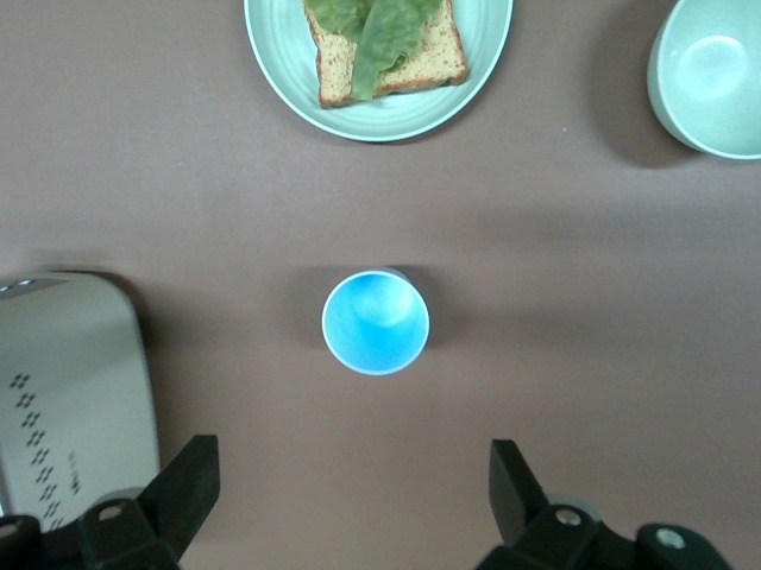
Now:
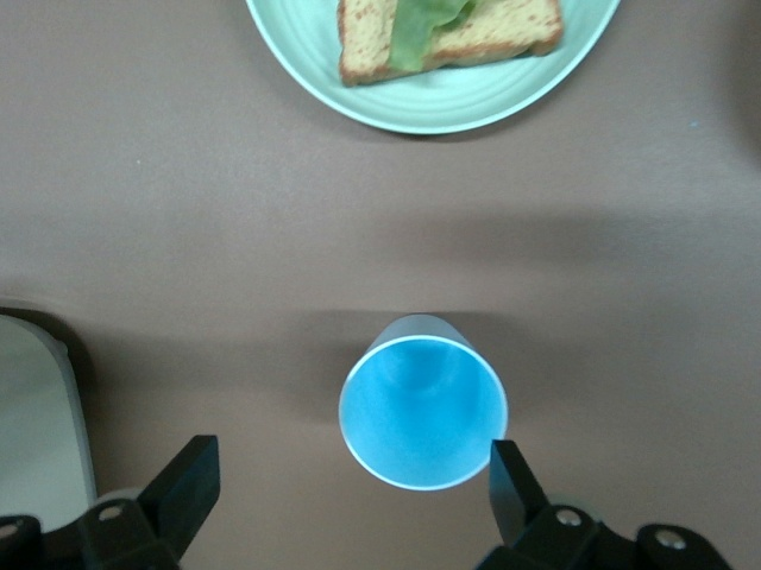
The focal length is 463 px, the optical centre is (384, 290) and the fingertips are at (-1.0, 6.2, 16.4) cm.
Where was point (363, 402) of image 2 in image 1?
[341, 325]
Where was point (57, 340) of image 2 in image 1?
[122, 292]
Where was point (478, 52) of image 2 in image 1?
[411, 85]
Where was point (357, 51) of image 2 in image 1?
[330, 86]
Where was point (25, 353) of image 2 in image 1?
[100, 302]
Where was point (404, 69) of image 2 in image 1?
[361, 99]
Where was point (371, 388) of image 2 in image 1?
[348, 319]
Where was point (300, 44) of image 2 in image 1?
[290, 79]
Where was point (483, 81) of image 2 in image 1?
[418, 103]
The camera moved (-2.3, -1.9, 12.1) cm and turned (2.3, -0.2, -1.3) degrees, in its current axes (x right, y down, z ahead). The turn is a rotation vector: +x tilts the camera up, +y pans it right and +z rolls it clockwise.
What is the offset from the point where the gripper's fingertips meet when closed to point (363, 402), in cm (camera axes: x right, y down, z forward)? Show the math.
Match in image 1: (341, 325)
Lens distortion: small
Corrected for the turn = (341, 325) rotated by (-2.3, 0.2, 1.3) degrees = (341, 343)
Disparity in y = 343 - 402 = -59 px
Pixels from centre = 343 - 290 = 53 px
Depth = (focal length * move down - pixels from centre * move ahead) / disparity = (463 * (-1.9) - 53 * 12.1) / (-59) = (-879.7 - 641.3) / (-59) = -1521 / (-59) = 25.8 cm
Right of the camera = (x - centre x) * depth / focal length = (363 - 384) * 25.8 / 463 = -1.2 cm
Down from the camera = (y - centre y) * depth / focal length = (402 - 290) * 25.8 / 463 = 6.2 cm
From the fingertips = (right, down, depth) - fingertips = (-1.2, 6.2, 25.8) - (-1.0, 6.2, 16.4) = (-0.2, 0.0, 9.4) cm
Between the fingers? no
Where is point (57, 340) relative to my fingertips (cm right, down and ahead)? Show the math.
Match in image 1: (122, 292)
Lens distortion: small
Corrected for the turn = (122, 292) rotated by (-2.3, 0.2, 1.3) degrees = (124, 305)
Disparity in x = 124 - 57 = 67 px
Pixels from centre = 124 - 384 = -260 px
Depth = (focal length * move right - pixels from centre * move ahead) / disparity = (463 * (-2.3) - (-260) * 12.1) / 67 = (-1064.9 - (-3146)) / 67 = 2081.1 / 67 = 31.1 cm
Right of the camera ≈ -22.2 cm
Down from the camera ≈ 3.4 cm
From the fingertips = (right, down, depth) - fingertips = (-22.2, 3.4, 31.1) - (-1.0, 6.2, 16.4) = (-21.2, -2.8, 14.7) cm
Between the fingers? no
